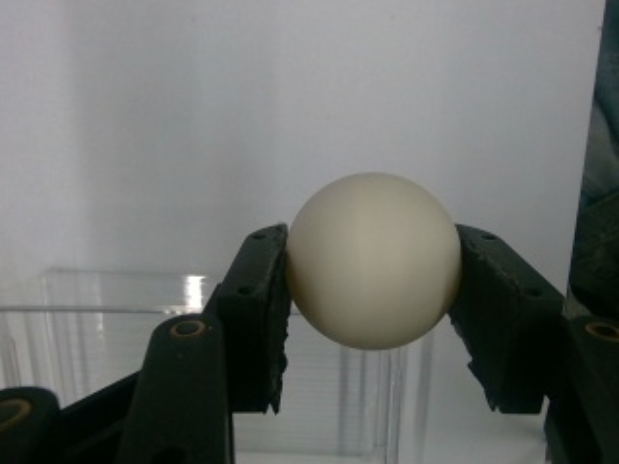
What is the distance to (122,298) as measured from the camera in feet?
1.05

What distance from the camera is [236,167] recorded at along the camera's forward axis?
0.29m

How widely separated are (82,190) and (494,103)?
291 mm

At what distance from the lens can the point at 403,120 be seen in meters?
0.28

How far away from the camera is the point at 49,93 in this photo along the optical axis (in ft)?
0.97

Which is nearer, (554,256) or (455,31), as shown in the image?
(455,31)

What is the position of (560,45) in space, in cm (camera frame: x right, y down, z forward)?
(16.0, -11.9, 25.7)

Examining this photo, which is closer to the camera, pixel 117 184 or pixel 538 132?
pixel 538 132

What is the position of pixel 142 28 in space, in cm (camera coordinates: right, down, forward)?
(-10.9, -13.3, 27.9)

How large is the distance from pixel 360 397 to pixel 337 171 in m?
0.17

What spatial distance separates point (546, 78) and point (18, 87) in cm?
35.3

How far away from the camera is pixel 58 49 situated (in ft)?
0.94

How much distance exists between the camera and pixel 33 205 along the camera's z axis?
31.3 cm

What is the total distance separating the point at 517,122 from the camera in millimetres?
270

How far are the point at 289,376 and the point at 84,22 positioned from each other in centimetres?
28.4

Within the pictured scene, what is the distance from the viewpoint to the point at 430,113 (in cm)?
27.4

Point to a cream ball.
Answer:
(372,261)
